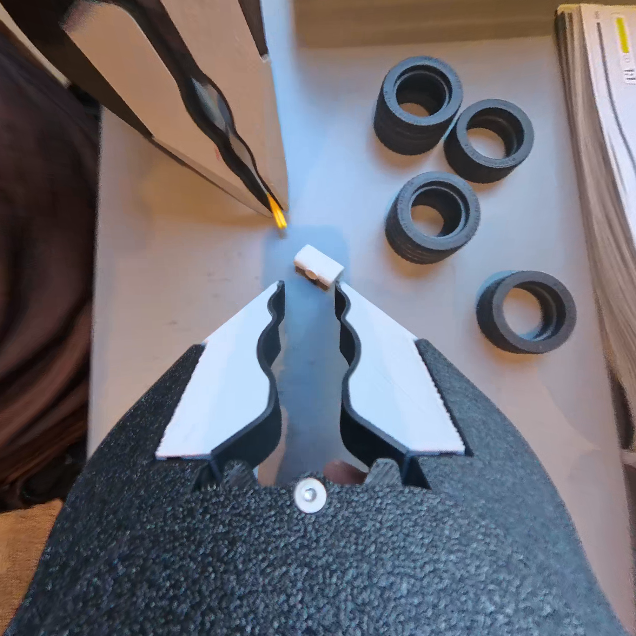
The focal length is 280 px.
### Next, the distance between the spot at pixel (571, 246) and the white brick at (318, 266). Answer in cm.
14.3 cm

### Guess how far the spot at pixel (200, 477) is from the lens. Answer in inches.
2.3 in

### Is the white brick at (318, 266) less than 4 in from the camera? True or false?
False

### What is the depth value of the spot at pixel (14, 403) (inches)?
6.3 in

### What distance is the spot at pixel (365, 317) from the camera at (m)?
0.108 m

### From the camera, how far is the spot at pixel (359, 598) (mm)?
41 mm

